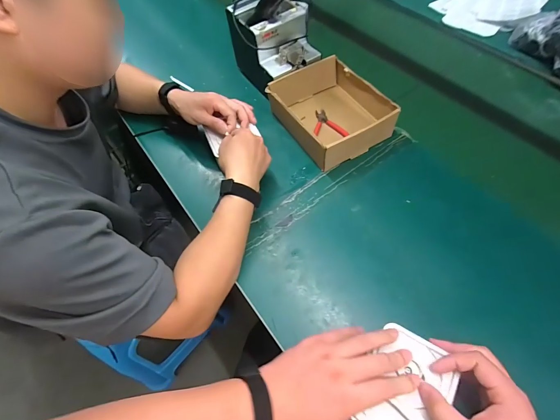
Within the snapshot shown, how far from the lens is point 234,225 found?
0.46 m

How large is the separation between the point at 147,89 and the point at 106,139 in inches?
10.45

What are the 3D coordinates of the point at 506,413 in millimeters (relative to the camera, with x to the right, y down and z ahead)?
(229, 206, 304)

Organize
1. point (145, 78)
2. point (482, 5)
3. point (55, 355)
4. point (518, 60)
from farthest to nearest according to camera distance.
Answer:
point (55, 355)
point (482, 5)
point (518, 60)
point (145, 78)

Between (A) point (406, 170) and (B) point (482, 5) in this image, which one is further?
(B) point (482, 5)

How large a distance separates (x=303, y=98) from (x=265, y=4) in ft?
0.63

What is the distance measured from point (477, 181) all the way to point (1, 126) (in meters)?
0.71

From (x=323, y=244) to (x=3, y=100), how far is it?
45.7 centimetres

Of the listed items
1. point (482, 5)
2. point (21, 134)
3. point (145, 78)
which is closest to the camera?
point (21, 134)

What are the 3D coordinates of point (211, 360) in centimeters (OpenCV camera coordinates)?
(-25.1, 54.9, 109.7)

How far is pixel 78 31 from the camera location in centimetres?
32.9

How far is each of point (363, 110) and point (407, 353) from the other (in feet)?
1.52

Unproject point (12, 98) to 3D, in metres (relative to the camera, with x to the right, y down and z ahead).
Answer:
(-0.300, -0.125, 0.338)

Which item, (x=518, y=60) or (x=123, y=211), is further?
(x=518, y=60)

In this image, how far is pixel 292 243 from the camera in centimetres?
51.3

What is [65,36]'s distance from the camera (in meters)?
0.32

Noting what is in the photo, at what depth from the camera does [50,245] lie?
313 millimetres

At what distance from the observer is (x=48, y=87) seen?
1.193ft

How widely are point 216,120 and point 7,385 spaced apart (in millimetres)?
1228

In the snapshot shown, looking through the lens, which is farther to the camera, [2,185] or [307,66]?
[307,66]

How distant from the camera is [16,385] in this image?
3.421 ft

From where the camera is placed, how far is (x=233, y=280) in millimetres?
474

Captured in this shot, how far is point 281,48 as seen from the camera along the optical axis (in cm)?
62.5
